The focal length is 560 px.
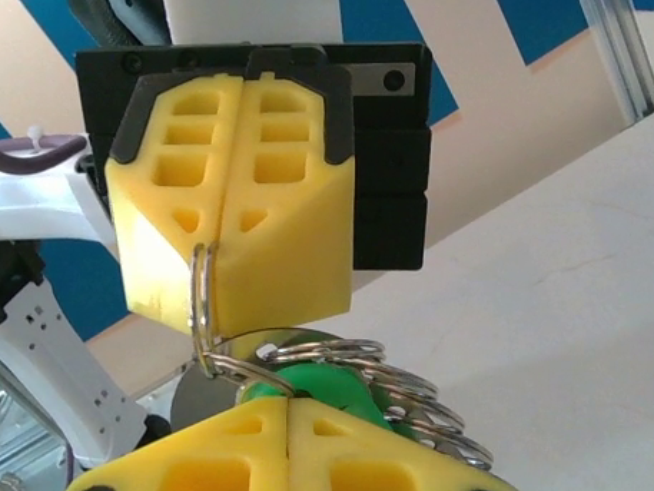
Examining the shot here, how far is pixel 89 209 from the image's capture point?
29.3 cm

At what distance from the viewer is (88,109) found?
15.0cm

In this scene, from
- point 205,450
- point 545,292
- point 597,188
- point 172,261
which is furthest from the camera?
point 597,188

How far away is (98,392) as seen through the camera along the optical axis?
1.658ft

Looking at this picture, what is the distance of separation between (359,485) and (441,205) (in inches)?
32.14

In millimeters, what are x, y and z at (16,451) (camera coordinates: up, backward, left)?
(-366, -965, 551)

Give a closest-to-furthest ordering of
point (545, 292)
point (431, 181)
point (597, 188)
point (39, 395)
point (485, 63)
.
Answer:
point (39, 395) < point (545, 292) < point (597, 188) < point (485, 63) < point (431, 181)

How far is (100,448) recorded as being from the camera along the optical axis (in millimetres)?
505

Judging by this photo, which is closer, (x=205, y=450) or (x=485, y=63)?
(x=205, y=450)

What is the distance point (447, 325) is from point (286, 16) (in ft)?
1.817

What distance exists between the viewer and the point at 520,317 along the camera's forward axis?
0.618m

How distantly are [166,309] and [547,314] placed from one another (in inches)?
22.29

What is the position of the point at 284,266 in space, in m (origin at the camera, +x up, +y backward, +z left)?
(-0.004, -0.098, 0.008)

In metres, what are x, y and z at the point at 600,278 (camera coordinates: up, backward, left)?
(-0.033, -0.603, -0.281)

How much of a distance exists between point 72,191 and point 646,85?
2.654 ft

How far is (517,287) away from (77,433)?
0.484m

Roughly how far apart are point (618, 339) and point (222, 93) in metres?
0.514

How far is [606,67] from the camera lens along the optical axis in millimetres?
820

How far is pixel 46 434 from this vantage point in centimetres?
95.3

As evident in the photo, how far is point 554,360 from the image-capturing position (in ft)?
1.812

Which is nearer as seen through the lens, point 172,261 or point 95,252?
point 172,261

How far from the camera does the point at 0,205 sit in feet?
1.076
